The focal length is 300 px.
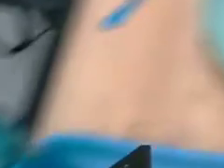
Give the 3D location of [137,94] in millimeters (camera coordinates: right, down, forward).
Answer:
(34, 14, 395)

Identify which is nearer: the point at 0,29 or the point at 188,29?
the point at 188,29

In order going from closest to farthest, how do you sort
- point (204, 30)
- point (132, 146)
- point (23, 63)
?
point (132, 146)
point (204, 30)
point (23, 63)

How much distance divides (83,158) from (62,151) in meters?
0.028

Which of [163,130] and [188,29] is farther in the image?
[188,29]

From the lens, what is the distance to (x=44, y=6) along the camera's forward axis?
0.492 metres

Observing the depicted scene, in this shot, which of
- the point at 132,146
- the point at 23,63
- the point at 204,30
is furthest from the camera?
the point at 23,63

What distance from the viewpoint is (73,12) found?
1.530 feet

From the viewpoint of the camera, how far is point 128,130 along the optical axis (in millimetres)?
379

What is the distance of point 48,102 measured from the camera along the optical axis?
16.65 inches

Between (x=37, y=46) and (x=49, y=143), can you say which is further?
(x=37, y=46)

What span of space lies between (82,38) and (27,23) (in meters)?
0.093

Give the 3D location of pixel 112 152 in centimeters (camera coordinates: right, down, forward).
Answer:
(0.1, 8.4, 37.2)

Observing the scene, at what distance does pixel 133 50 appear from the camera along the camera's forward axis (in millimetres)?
424

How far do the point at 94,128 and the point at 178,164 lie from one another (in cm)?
11.6

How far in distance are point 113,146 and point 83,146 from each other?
0.038 m

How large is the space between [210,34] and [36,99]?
0.236 meters

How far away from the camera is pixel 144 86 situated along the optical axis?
0.398 metres

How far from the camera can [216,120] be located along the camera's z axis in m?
0.354

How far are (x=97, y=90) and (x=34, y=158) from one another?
0.371 feet

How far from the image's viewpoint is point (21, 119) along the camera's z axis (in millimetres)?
413

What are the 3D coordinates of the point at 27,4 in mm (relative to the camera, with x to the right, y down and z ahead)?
(-124, -120, 507)

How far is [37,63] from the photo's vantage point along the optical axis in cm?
44.2
